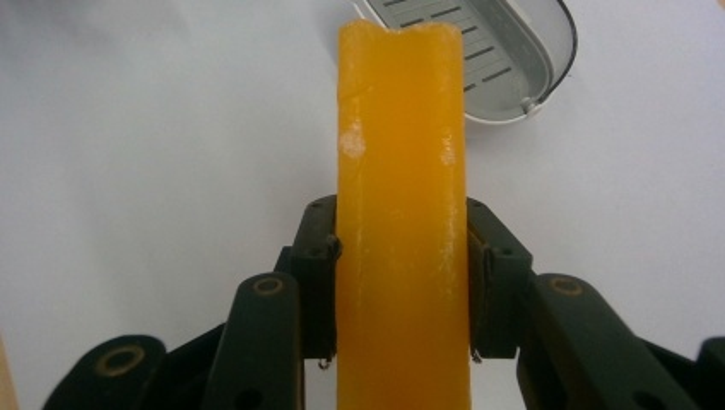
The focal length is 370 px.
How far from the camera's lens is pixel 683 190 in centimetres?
23.3

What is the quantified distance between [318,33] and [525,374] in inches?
9.31

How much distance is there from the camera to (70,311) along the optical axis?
202 millimetres

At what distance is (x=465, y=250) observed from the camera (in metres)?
0.083

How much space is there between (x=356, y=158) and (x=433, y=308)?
3.7cm

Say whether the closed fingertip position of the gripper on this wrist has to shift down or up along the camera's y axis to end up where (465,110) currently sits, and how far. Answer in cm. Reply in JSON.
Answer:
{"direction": "up", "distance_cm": 5.4}

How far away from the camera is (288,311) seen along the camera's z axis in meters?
0.064

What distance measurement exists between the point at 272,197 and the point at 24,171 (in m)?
0.146

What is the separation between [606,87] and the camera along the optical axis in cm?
24.6

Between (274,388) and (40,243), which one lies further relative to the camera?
(40,243)

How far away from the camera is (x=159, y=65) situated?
23.7 cm

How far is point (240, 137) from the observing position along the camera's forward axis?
0.749 feet

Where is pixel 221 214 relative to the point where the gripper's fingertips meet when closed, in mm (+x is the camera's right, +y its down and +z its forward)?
(-91, -1, 105)

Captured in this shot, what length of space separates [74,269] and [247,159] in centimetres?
11.3

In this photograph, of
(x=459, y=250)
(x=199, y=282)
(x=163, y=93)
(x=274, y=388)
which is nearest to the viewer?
(x=274, y=388)

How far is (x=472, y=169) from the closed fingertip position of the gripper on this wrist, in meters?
0.134

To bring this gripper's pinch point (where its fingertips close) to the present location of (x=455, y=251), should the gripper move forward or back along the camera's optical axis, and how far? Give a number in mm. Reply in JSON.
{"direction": "back", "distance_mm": 31}

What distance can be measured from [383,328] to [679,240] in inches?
9.39

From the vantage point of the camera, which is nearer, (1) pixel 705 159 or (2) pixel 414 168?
(2) pixel 414 168

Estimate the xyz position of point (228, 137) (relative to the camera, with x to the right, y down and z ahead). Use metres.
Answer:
(-0.082, -0.041, 0.228)

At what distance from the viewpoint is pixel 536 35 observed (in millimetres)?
199

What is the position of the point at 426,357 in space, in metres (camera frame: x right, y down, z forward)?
(0.014, 0.033, 0.079)

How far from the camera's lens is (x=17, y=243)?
0.208 meters

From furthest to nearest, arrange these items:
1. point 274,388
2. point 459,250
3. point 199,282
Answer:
point 199,282 > point 459,250 > point 274,388

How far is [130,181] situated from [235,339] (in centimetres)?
20.4

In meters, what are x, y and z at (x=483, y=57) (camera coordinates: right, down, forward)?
(0.068, -0.083, 0.209)

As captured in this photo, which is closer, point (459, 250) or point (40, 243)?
point (459, 250)
